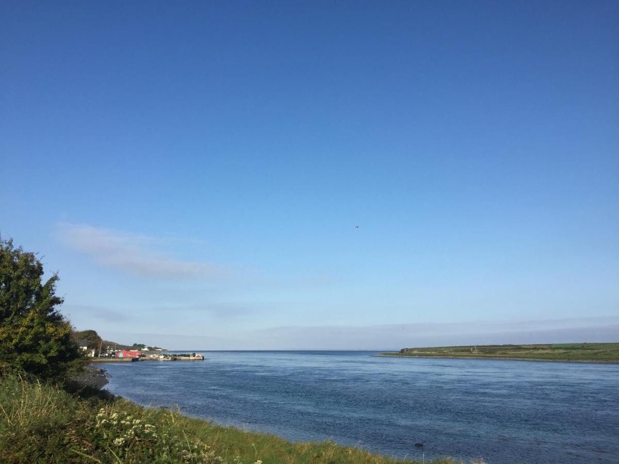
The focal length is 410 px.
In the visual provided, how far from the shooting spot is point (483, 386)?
68.6m

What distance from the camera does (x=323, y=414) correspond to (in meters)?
39.7

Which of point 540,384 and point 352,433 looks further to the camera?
point 540,384

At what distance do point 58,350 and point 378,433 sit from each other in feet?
76.7

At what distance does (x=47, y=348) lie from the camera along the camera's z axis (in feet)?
74.3

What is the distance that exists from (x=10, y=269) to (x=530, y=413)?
47205 millimetres

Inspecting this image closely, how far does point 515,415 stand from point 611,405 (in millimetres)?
15158

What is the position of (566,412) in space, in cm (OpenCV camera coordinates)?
(2677, 1886, 4288)

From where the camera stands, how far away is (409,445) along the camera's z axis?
2869 centimetres

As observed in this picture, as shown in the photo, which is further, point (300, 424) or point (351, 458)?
point (300, 424)

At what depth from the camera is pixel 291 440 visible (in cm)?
2819

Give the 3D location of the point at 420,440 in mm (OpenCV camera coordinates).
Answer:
(8203, 15431, 30469)

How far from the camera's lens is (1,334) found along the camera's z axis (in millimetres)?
20531

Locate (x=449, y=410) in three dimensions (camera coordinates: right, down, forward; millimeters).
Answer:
(14844, 18959, 43719)

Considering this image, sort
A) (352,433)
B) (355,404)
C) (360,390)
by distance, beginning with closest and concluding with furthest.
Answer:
(352,433) → (355,404) → (360,390)

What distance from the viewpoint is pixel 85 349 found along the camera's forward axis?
34.7m

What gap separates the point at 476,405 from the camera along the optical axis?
47.0 meters

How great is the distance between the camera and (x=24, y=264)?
2434 cm

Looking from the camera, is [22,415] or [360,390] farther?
[360,390]

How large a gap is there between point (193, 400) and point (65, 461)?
46171 millimetres

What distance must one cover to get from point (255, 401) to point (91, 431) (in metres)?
44.5

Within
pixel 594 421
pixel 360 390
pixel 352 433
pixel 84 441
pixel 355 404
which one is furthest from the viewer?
pixel 360 390

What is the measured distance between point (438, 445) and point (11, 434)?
28988 millimetres
